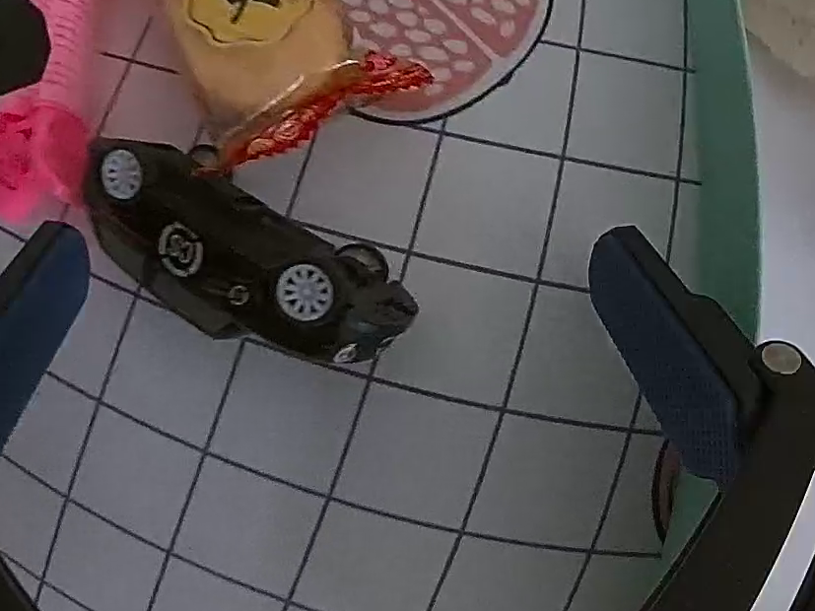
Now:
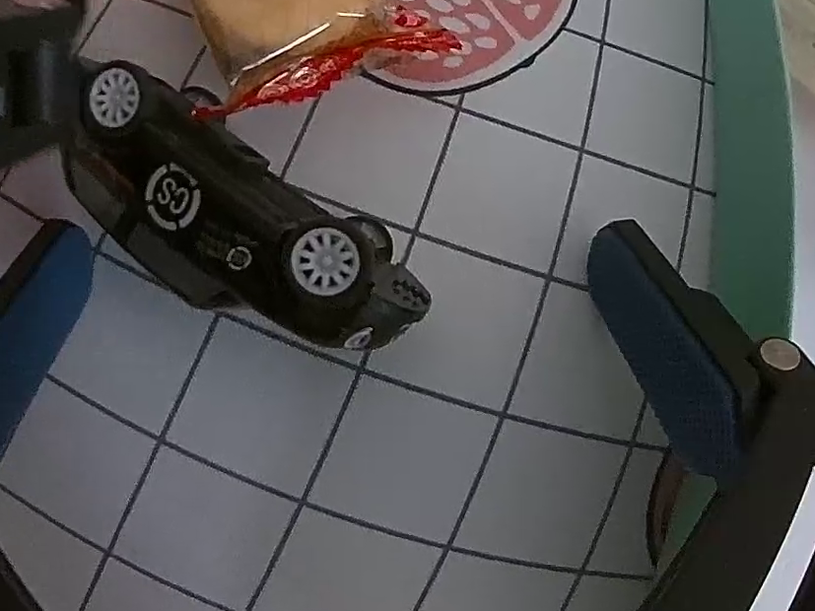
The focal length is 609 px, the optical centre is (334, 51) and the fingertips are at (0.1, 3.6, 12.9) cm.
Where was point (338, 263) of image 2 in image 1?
[315, 292]
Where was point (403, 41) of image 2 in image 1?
[377, 83]
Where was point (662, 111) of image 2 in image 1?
[643, 108]
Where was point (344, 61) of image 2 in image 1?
[323, 109]
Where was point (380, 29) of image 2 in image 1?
[353, 76]
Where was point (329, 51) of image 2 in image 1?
[308, 102]
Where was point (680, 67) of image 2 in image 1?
[659, 61]
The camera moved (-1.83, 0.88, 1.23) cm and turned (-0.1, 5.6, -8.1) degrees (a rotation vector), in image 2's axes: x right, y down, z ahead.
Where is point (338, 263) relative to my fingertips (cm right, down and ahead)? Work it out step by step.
Same point in image 1: (315, 292)
Lens distortion: small
Corrected for the turn = (315, 292) rotated by (0.1, -5.6, 8.1) degrees = (221, 284)
Parallax in x = 221 − 338 = -117 px
Pixels from centre = 221 − 334 = -113 px
Depth = (focal length × move right − pixels from centre × move ahead) ÷ parallax = (609 × (-1.83) − (-113) × 1.23) ÷ (-117) = (-1114.47 − (-138.99)) ÷ (-117) = -975.48 ÷ (-117) = 8.3 cm
Right of the camera = (x − centre x) × depth ÷ focal length = (338 − 334) × 8.3 ÷ 609 = 0.1 cm
Down from the camera = (y − centre y) × depth ÷ focal length = (263 − 51) × 8.3 ÷ 609 = 2.9 cm
Offset = (right, down, depth) − fingertips = (0.1, 2.9, 8.3) − (0.1, 3.6, 12.9) = (0.0, -0.7, -4.6) cm
Between the fingers? maybe
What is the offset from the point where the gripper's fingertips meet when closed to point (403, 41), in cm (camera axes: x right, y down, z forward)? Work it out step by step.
Same point in image 1: (377, 83)
Lens distortion: small
Corrected for the turn = (377, 83) rotated by (0.1, -5.6, 8.1) degrees = (313, 83)
Parallax in x = 313 − 403 = -90 px
Pixels from centre = 313 − 334 = -21 px
Depth = (focal length × move right − pixels from centre × move ahead) ÷ parallax = (609 × (-1.83) − (-21) × 1.23) ÷ (-90) = (-1114.47 − (-25.83)) ÷ (-90) = -1088.64 ÷ (-90) = 12.1 cm
Right of the camera = (x − centre x) × depth ÷ focal length = (403 − 334) × 12.1 ÷ 609 = 1.4 cm
Down from the camera = (y − centre y) × depth ÷ focal length = (41 − 51) × 12.1 ÷ 609 = -0.2 cm
Offset = (right, down, depth) − fingertips = (1.4, -0.2, 12.1) − (0.1, 3.6, 12.9) = (1.3, -3.8, -0.8) cm
Between the fingers? no
